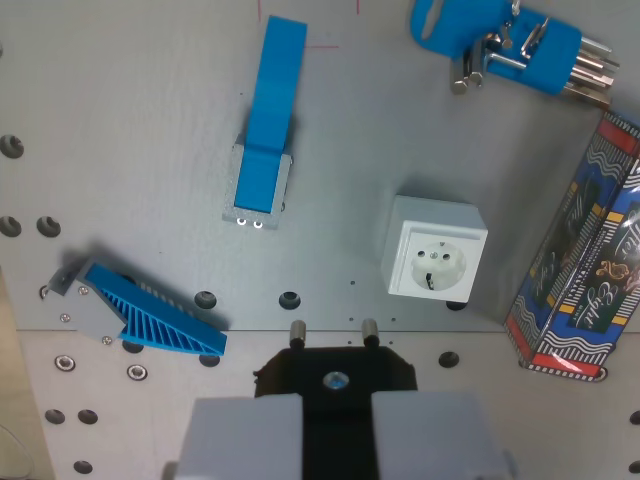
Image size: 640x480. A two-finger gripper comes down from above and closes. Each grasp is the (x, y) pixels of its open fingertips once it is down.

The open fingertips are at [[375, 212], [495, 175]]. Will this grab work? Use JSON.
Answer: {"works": false, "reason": "slips"}

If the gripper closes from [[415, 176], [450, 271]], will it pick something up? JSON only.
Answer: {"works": false, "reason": "finger_hits_object"}

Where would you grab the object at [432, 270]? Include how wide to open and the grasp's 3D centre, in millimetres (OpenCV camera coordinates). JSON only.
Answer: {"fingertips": [[375, 239], [484, 252]], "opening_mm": 85, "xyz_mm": [79, -3, 458]}

